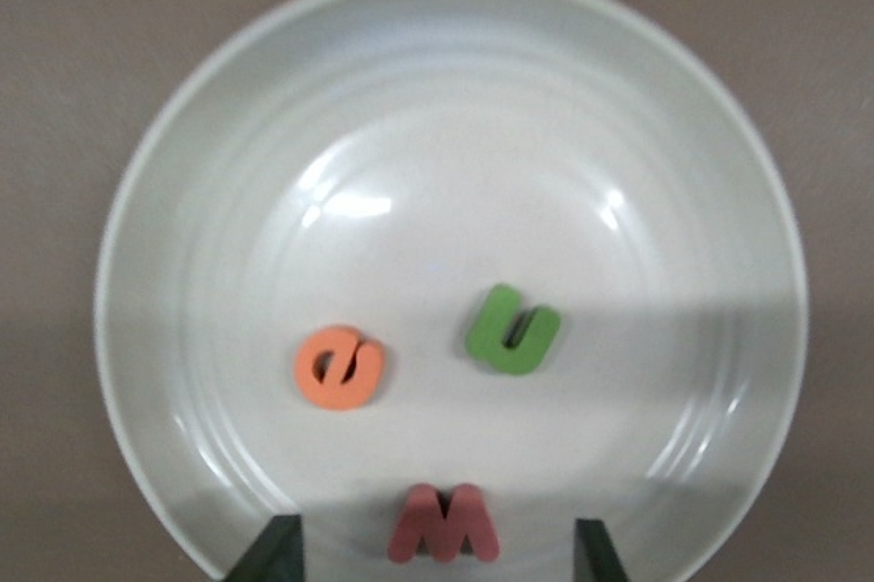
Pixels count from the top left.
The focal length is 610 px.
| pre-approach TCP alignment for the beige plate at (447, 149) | right 1mm; up 109mm |
